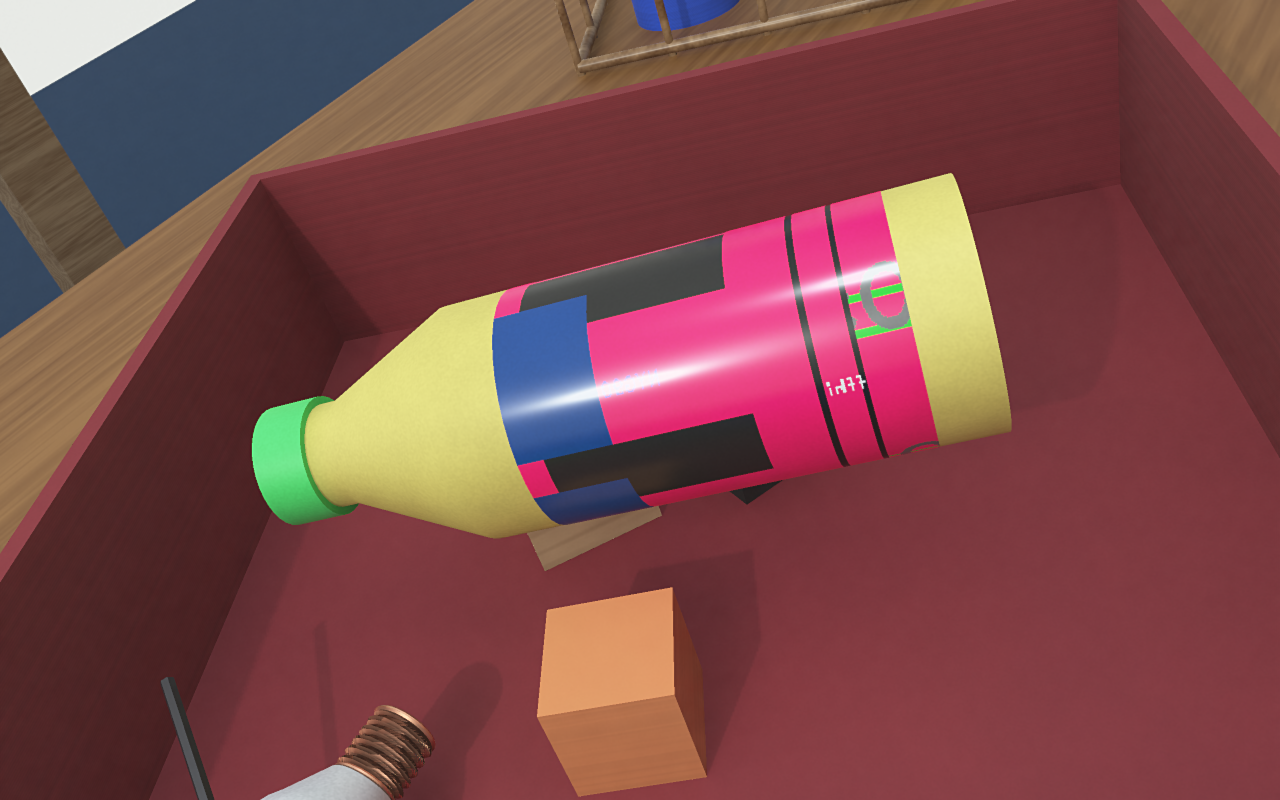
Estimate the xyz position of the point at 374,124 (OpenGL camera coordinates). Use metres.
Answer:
(-0.146, 0.151, -0.634)

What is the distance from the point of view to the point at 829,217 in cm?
24.1

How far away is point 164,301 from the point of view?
0.529 m

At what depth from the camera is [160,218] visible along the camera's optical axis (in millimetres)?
3102

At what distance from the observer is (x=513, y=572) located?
0.323 meters

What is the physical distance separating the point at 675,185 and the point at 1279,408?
0.203 metres

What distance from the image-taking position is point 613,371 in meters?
0.239

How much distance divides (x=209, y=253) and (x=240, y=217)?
25 mm

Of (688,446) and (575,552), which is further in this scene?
(575,552)

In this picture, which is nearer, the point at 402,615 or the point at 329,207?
the point at 402,615

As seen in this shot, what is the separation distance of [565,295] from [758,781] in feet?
0.373

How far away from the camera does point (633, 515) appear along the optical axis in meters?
0.321

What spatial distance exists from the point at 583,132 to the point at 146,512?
0.184 metres

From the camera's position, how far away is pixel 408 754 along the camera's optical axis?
258mm

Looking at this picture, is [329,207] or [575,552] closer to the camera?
[575,552]

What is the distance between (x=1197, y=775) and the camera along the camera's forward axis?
8.92 inches

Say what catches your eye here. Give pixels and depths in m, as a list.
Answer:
- cube (623,693): 0.242 m

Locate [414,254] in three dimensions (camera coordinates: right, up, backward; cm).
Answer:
(-8.3, 5.3, -42.4)
